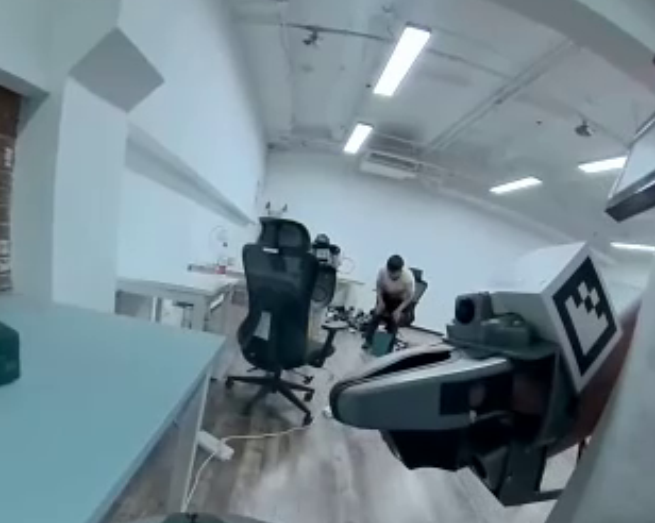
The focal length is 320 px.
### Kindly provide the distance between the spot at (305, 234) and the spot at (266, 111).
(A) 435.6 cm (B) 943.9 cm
A

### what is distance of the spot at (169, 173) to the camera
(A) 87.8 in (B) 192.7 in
A

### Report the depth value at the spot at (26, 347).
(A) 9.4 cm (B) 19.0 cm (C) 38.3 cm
C

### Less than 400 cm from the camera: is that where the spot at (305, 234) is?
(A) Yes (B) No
A

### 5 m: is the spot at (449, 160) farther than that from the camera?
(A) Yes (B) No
A

